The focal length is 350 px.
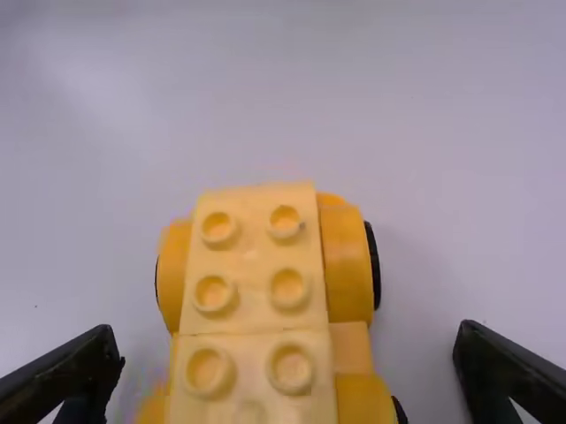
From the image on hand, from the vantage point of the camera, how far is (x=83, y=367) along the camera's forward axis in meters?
0.080

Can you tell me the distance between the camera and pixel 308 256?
0.076 m

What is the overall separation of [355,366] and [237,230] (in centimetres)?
4.0

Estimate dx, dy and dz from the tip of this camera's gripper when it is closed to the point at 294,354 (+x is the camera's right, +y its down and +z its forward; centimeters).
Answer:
(0.1, -0.9, -2.9)

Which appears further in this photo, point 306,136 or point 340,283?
point 306,136

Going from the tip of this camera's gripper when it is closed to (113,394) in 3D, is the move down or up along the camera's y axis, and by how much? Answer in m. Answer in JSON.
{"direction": "down", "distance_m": 0.019}

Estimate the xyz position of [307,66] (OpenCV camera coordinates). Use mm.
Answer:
(12, -76, 175)

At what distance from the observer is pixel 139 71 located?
193 mm

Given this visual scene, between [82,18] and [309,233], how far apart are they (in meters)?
0.257

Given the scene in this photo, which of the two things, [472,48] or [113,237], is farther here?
[472,48]

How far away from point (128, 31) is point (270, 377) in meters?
0.236

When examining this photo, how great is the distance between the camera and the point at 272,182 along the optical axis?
0.452 feet

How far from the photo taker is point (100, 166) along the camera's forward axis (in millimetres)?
156

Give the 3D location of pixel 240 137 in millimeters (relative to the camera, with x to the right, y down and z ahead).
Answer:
(-20, -35, 154)

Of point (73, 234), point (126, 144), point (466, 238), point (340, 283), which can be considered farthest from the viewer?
point (126, 144)

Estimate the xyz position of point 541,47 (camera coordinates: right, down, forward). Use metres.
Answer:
(0.120, -0.079, 0.160)

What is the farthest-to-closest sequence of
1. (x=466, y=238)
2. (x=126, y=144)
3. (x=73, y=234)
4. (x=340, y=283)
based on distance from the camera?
(x=126, y=144), (x=73, y=234), (x=466, y=238), (x=340, y=283)

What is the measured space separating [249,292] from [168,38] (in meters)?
0.194

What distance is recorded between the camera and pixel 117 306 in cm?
11.8

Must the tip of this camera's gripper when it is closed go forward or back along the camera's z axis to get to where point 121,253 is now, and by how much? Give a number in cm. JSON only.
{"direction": "forward", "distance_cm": 3.5}

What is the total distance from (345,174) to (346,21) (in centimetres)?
10.9

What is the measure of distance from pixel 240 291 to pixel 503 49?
17.3 cm

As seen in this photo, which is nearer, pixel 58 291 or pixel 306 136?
pixel 58 291

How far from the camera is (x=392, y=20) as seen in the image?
0.187 m

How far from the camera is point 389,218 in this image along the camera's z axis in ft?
0.402

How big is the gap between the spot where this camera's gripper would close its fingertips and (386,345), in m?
0.030

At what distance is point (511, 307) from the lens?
10.1 centimetres
